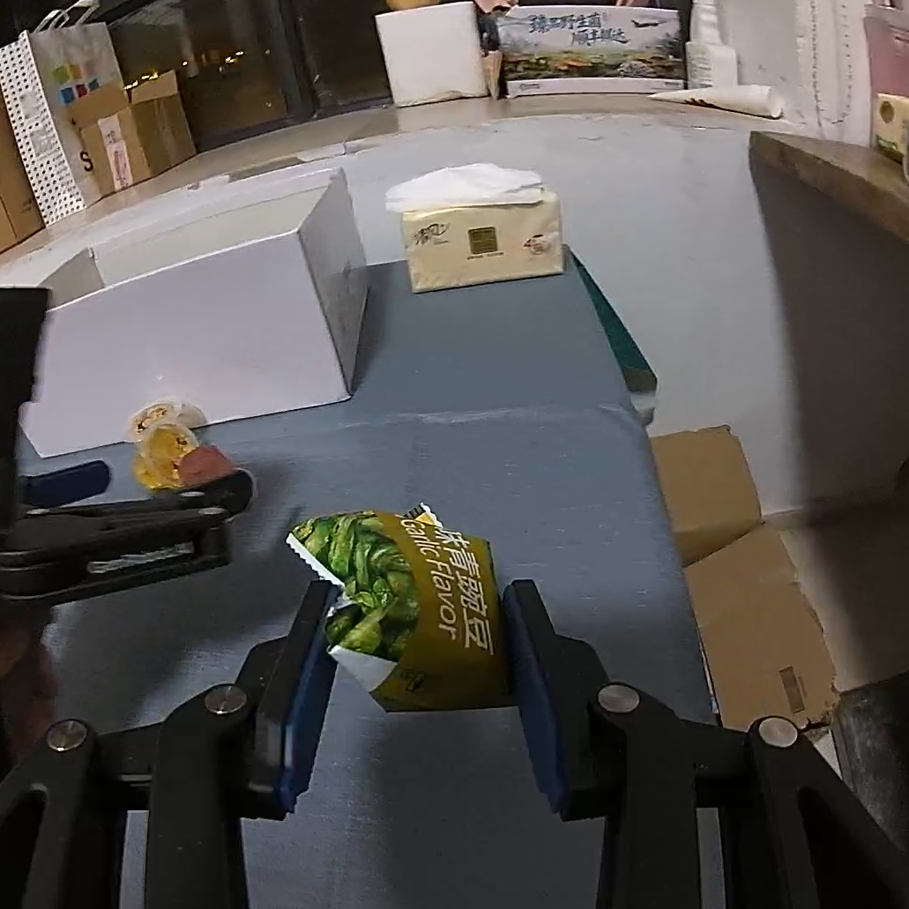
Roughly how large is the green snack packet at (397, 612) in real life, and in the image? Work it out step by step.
True size ≈ 4.2 cm
Opposite edges: (387, 513), (408, 709)
Size in pixels = √((408 - 387)² + (709 - 513)²) = 197 px
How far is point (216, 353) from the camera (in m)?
0.325
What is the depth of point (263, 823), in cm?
16.2
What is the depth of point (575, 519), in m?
0.247
